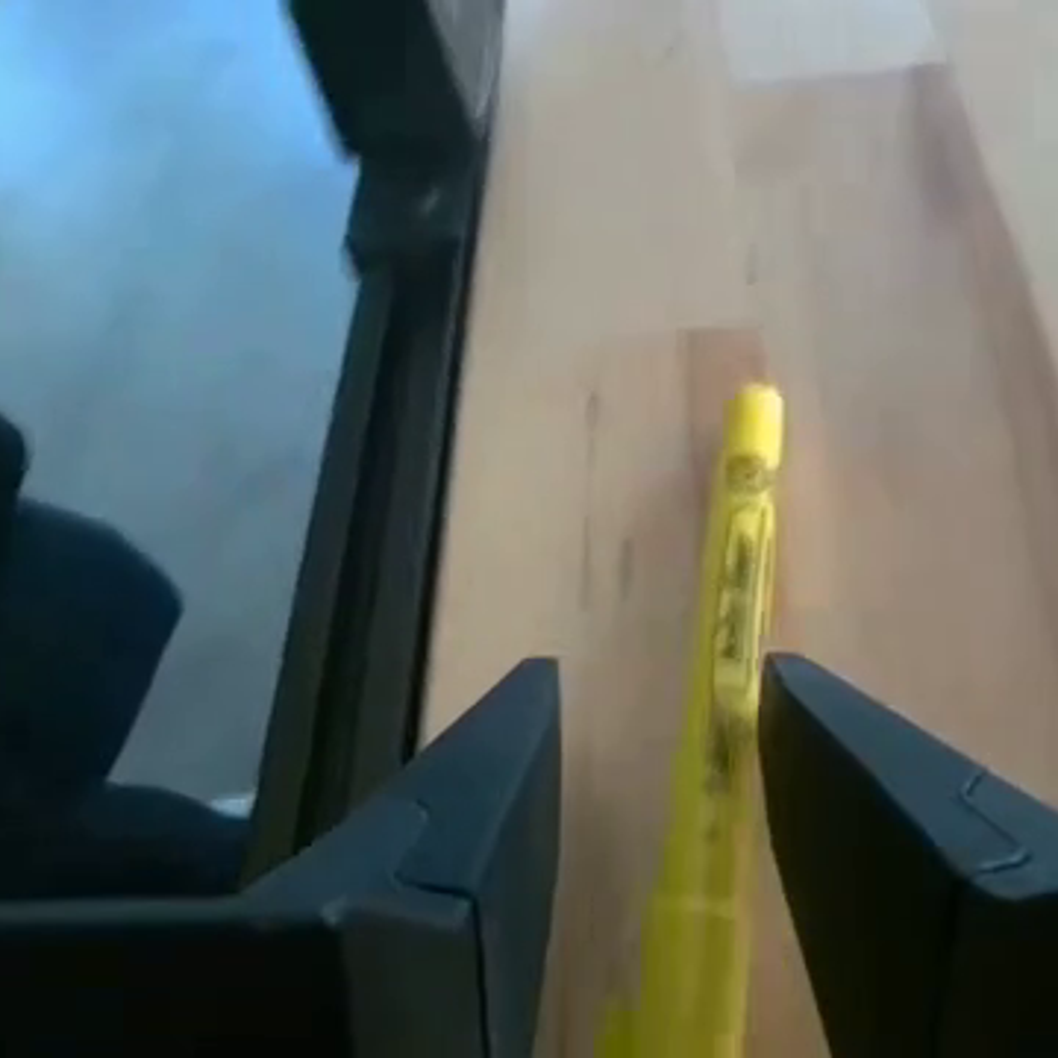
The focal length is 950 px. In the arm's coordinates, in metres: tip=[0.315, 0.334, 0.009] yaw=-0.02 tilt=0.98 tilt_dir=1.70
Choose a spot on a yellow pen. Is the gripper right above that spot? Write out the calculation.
Yellow pen: pixel (730, 648)
Going straight down, the gripper lands at: (669, 732)
Gap right in the image ≈ 0.009 m
Gap up in the image ≈ 0.008 m
Image right, in the arm's axes = (cos(yaw), sin(yaw)) = (cos(-0.02), sin(-0.02)) = (1.000, -0.020)
Image up, in the arm's axes = (-sin(yaw), cos(yaw)) = (0.020, 1.000)
Move = gap right × image right + gap up × image up = 0.009 × (1.000, -0.020) + 0.008 × (0.020, 1.000) = (0.009, 0.008) m
Target = tip + move = (0.315, 0.334) + (0.009, 0.008) = (0.324, 0.342) m
Distance to move = √(0.009² + 0.008²) = 0.012 m
Lined up (within 0.02 m)? 0.012 < 0.02, so yes
